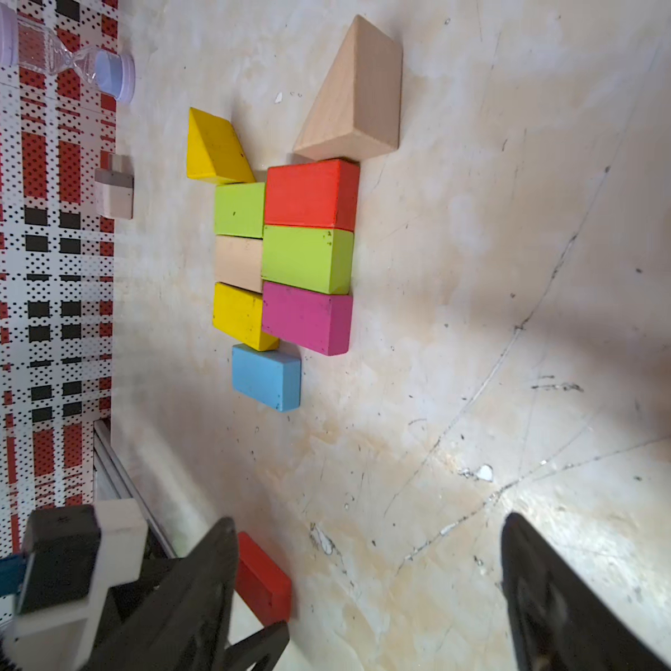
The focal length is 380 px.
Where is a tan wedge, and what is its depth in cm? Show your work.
Position in the image: (355, 109)
Endpoints: (323, 83), (400, 120)
Apparent span = sqrt((400 - 323)**2 + (120 - 83)**2) = 85 px
True span ~ 3.6 cm
Depth = focal length * true span / apparent span = 380 * 3.6 / 85 = 16.1 cm
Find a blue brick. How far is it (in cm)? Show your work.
Position in the image: (268, 377)
Endpoints: (261, 402), (270, 351)
Apparent span = sqrt((270 - 261)**2 + (402 - 351)**2) = 52 px
True span ~ 3.1 cm
Depth = focal length * true span / apparent span = 380 * 3.1 / 52 = 22.7 cm
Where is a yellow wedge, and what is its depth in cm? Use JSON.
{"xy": [216, 146], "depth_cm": 24.0}
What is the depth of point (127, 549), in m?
0.19
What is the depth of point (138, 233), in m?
0.40
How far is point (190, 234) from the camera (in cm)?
32.0
